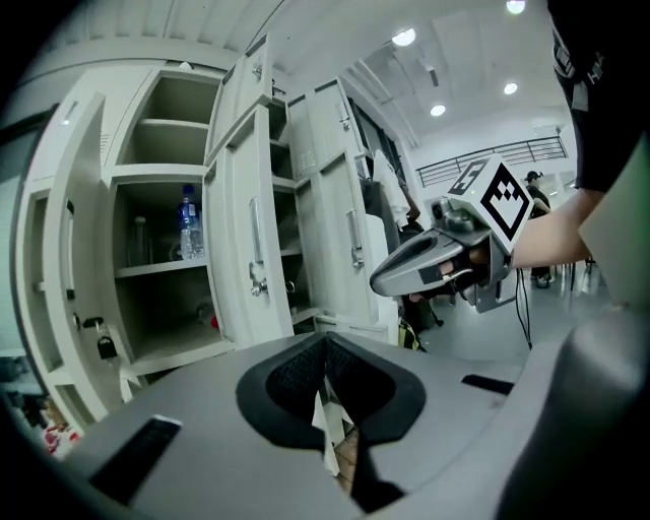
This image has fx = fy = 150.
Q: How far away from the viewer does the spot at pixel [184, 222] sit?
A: ~34.2 cm
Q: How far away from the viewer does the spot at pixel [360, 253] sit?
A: ~34.5 cm
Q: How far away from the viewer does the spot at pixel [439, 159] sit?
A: ~430.3 cm
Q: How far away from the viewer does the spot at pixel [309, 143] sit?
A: ~47.0 cm
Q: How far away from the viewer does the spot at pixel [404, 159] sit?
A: ~428.2 cm
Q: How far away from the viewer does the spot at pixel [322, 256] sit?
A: ~44.5 cm
